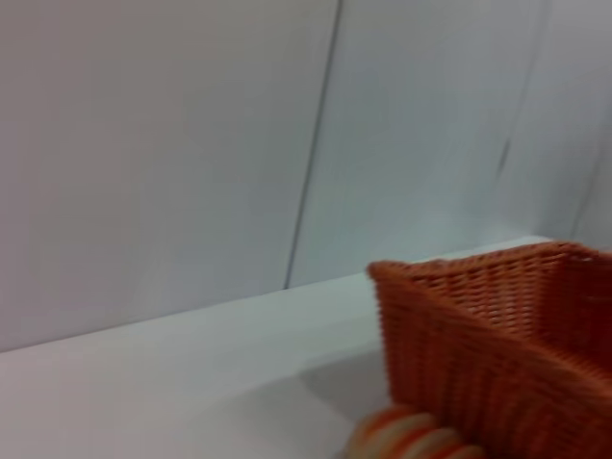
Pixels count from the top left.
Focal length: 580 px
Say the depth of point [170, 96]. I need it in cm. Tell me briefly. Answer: From the lens, point [170, 96] is about 40.7cm away.
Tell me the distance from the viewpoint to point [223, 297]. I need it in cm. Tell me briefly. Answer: Seen from the camera, point [223, 297] lies at a depth of 51.6cm.
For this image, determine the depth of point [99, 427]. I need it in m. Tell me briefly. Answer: The distance between the lens and point [99, 427] is 0.332m.
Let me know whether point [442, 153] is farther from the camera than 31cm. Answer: Yes.
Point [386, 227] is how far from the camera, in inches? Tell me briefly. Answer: The z-distance from the camera to point [386, 227] is 25.5in.
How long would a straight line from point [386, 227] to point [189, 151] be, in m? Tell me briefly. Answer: The real-world distance between point [386, 227] and point [189, 151] is approximately 0.282m.
